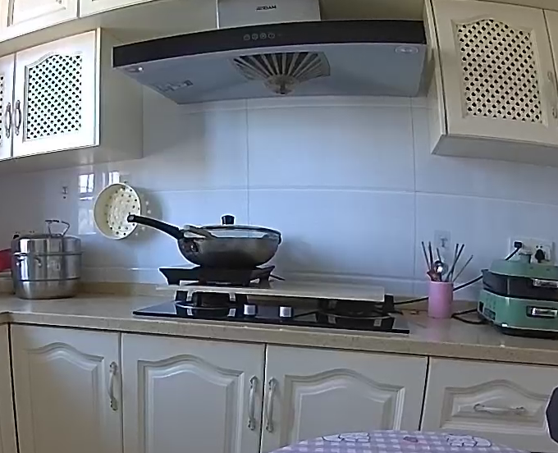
[INFO] pixel (x=149, y=280) camera range: 6 feet.
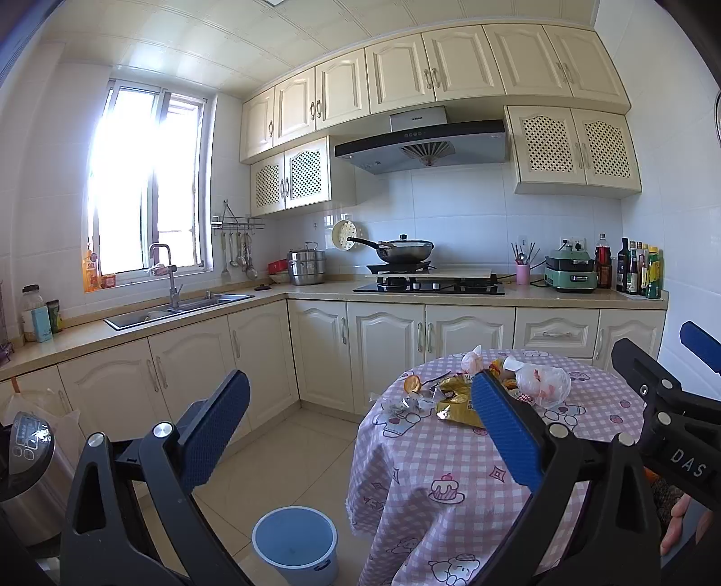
[INFO] pixel (x=391, y=223) camera range: 6 feet.
